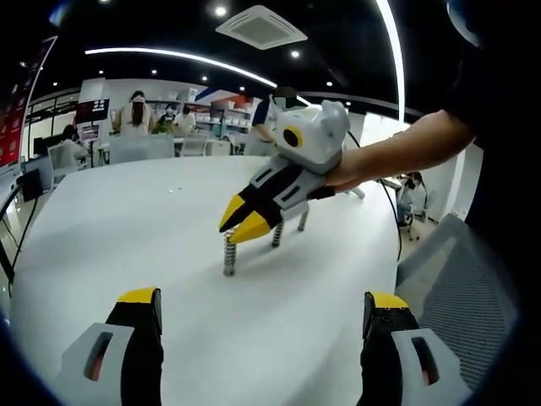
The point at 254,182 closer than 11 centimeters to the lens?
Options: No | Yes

No

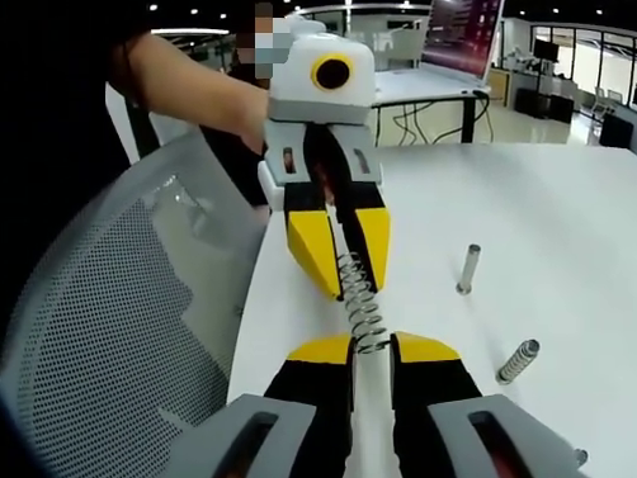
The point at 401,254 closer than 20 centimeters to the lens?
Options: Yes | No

No

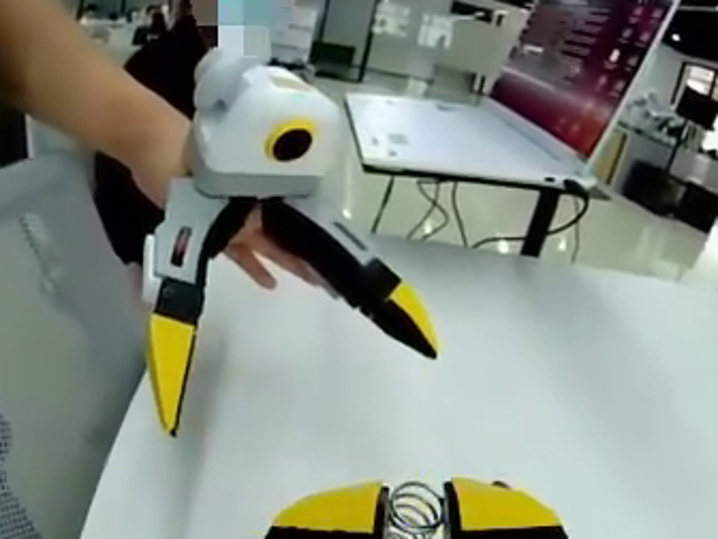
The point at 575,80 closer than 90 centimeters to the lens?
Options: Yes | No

Yes

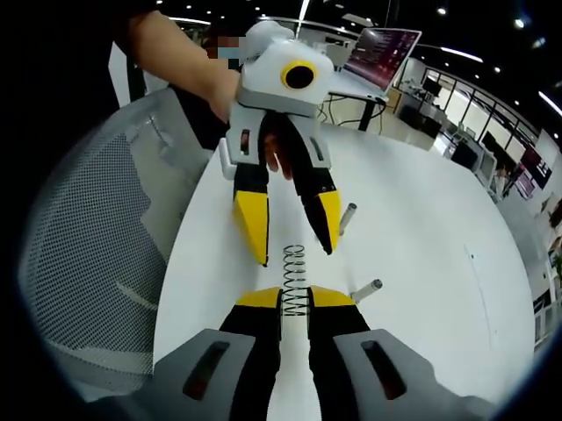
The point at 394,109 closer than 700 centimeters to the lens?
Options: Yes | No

Yes

